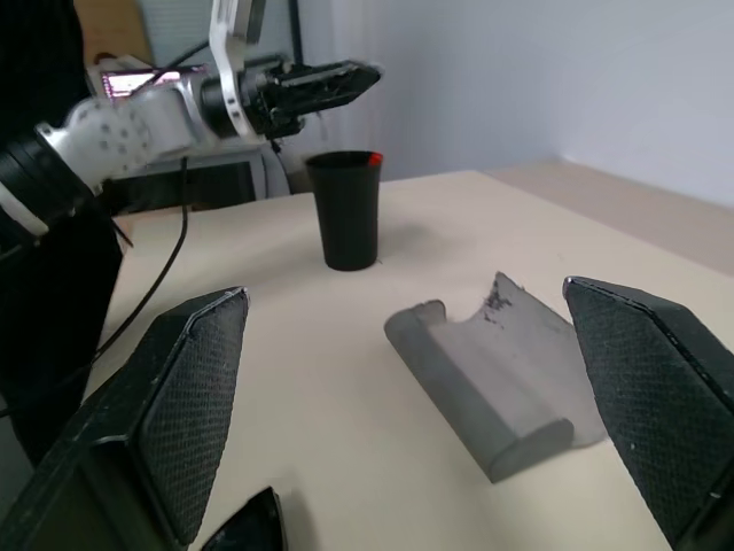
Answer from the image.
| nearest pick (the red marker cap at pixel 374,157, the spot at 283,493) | The spot at 283,493. |
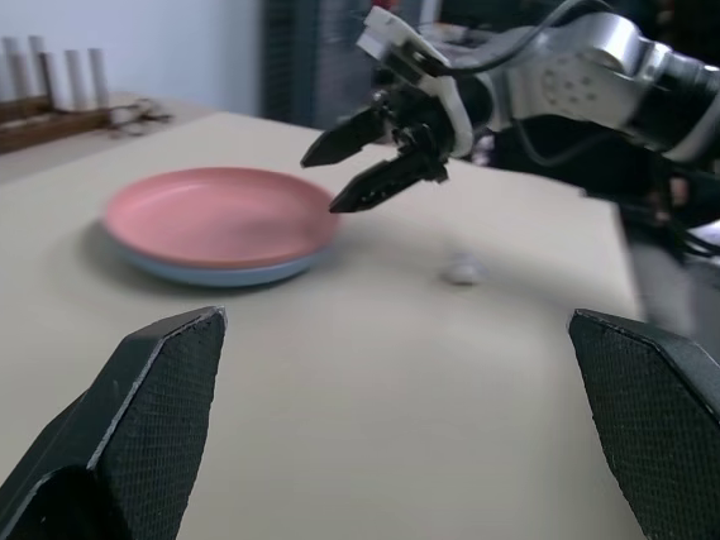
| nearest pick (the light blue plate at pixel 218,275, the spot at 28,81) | The light blue plate at pixel 218,275. |
